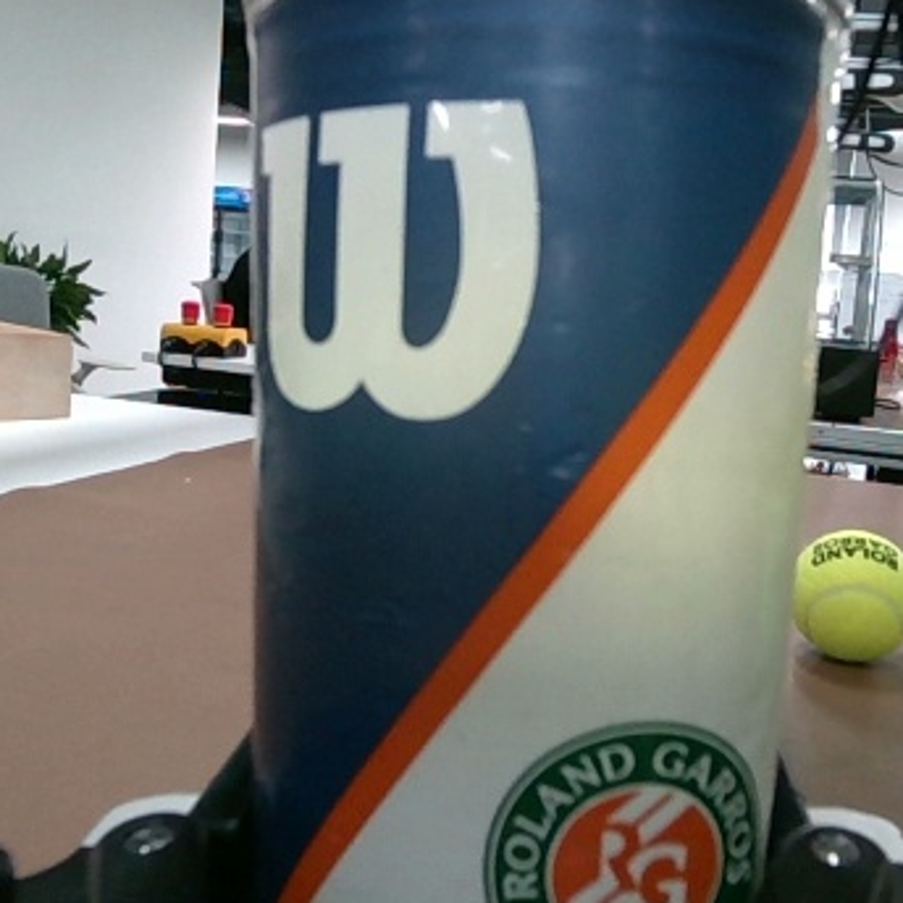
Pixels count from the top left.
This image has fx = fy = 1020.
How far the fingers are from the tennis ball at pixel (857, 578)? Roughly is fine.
374mm

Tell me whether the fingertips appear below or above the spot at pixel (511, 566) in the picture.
below

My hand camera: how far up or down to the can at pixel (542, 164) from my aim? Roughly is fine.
up 89mm

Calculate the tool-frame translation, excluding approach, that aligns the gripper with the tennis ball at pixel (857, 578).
right 146mm, down 57mm

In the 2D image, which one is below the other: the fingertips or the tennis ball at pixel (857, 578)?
the fingertips

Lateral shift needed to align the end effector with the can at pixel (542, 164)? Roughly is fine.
right 7mm

